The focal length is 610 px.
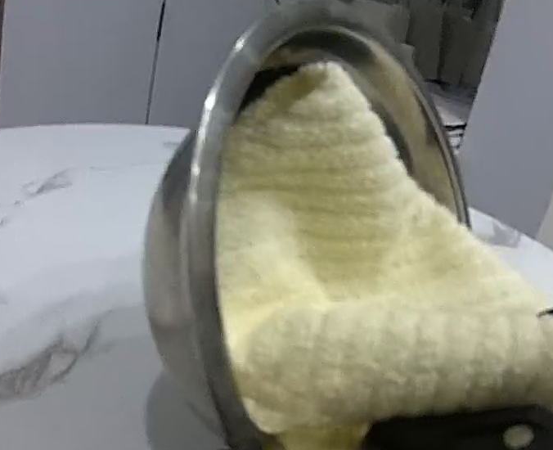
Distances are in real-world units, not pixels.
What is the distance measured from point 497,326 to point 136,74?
6.225ft

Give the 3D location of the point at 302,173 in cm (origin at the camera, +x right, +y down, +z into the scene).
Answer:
(0.7, -1.4, 16.3)

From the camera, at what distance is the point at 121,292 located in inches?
9.73

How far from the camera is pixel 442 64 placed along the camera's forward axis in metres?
2.30

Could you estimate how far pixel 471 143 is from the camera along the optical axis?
1.23 meters

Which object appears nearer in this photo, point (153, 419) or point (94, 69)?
point (153, 419)

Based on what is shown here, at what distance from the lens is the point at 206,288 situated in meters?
0.11

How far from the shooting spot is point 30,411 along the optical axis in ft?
0.57

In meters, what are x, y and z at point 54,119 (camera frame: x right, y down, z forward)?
(-0.706, -0.352, 1.822)

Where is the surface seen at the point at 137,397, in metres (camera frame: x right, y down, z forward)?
(-0.047, 0.057, 0.193)

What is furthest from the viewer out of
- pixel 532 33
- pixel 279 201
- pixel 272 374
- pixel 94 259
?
pixel 532 33

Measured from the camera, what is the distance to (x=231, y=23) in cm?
195.3

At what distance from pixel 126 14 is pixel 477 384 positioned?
1852mm

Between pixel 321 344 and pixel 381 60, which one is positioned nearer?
pixel 321 344

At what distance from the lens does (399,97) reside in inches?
8.13

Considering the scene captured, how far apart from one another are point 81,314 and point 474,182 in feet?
3.68

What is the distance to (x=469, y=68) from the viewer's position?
7.320 feet

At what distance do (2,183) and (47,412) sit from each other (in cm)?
18.6

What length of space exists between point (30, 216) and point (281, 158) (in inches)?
7.16

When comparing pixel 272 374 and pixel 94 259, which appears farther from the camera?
pixel 94 259

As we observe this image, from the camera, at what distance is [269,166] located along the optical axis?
0.16 meters

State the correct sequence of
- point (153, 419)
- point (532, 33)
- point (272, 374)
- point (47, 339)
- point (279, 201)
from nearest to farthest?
1. point (272, 374)
2. point (279, 201)
3. point (153, 419)
4. point (47, 339)
5. point (532, 33)

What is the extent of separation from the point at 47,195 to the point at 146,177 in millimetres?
68
